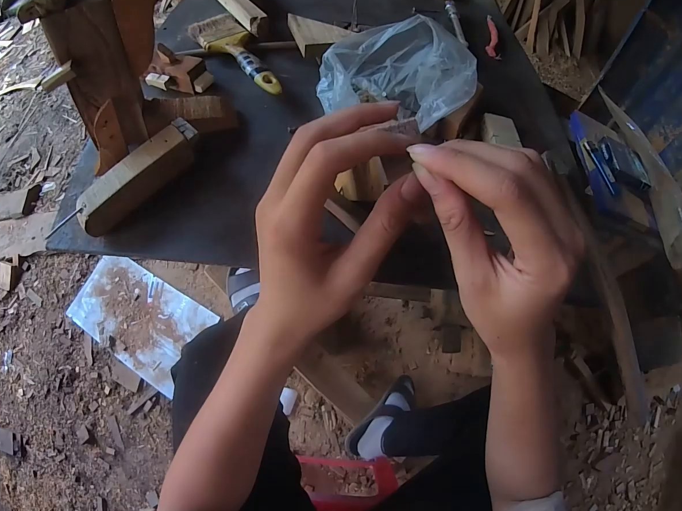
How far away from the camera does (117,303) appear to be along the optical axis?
1050mm

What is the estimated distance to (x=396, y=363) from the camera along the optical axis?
103.5 centimetres

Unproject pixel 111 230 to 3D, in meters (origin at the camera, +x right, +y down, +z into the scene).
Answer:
(-0.206, -0.027, 0.272)

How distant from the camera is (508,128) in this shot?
1.130 feet

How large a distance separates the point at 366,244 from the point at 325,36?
30.7 cm

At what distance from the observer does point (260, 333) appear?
226 millimetres

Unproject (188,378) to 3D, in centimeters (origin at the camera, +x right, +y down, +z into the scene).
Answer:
(-15.5, 12.6, 32.4)

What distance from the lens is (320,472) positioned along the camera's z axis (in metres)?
0.918

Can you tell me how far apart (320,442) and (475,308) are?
938 mm

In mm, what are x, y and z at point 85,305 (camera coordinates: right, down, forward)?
(-916, 163, 1025)

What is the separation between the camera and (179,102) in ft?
0.971

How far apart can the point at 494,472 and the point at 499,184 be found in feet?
0.986

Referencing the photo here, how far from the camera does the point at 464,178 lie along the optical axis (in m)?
0.149

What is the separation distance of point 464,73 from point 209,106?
27.3 centimetres

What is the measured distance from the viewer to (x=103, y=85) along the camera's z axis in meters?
0.215

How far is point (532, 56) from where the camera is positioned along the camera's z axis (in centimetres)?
196.1

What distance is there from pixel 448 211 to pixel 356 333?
94.1 centimetres

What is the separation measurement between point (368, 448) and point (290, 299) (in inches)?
29.62
